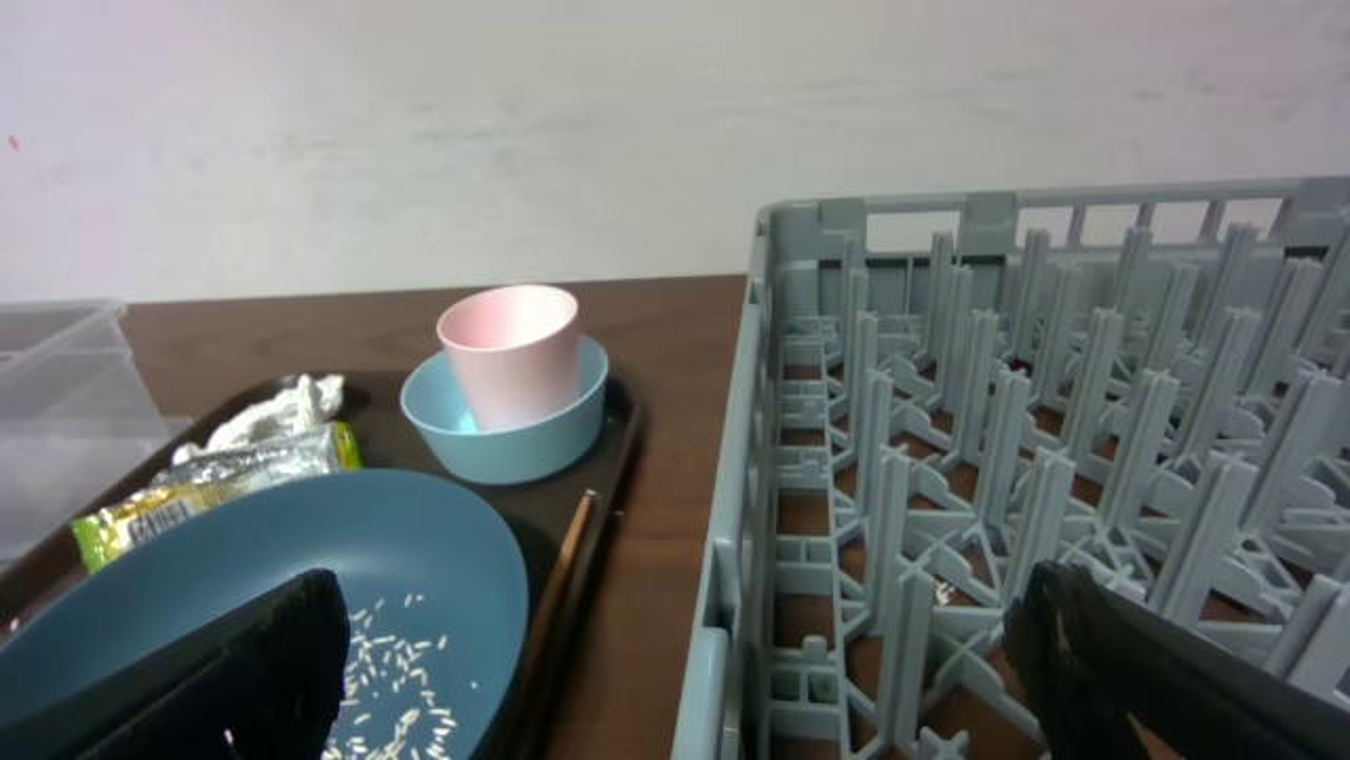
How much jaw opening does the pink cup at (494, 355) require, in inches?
The pink cup at (494, 355): about 2.6in.

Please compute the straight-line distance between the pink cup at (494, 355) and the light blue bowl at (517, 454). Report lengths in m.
Straight line: 0.056m.

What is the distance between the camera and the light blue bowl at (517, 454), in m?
Around 0.361m.

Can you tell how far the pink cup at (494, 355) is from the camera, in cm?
It's 34.0cm away.

